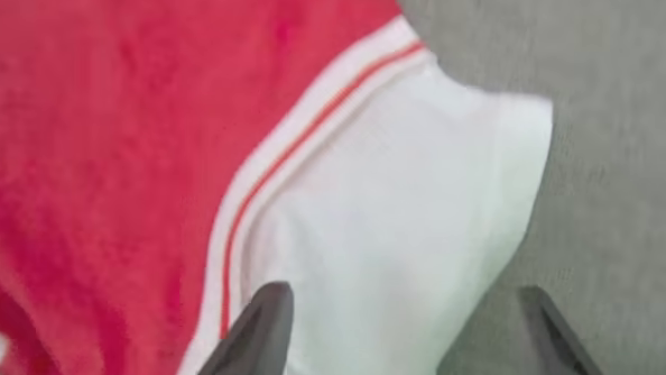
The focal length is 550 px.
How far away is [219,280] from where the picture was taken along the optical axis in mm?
173

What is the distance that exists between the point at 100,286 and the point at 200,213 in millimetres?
43

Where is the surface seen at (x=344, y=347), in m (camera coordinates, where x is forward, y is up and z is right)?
(0.161, -0.047, 0.004)

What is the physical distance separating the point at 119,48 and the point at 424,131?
11.2 cm

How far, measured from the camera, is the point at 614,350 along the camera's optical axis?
0.499 feet

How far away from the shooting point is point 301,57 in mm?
181

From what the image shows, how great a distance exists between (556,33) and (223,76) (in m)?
0.111

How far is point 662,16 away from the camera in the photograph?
174 mm

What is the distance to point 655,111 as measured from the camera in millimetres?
165

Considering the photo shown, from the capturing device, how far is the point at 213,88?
190mm

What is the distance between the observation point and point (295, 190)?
0.556 ft

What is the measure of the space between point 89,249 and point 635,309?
0.174 metres

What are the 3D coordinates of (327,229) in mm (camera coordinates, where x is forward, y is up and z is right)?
(165, -13, -1)

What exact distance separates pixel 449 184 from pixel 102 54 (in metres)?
0.130

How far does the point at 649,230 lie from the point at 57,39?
0.210 meters

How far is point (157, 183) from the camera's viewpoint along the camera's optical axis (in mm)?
191

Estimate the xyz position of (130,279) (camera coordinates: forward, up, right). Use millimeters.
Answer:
(187, -30, -65)

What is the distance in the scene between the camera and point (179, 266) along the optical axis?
0.598 ft
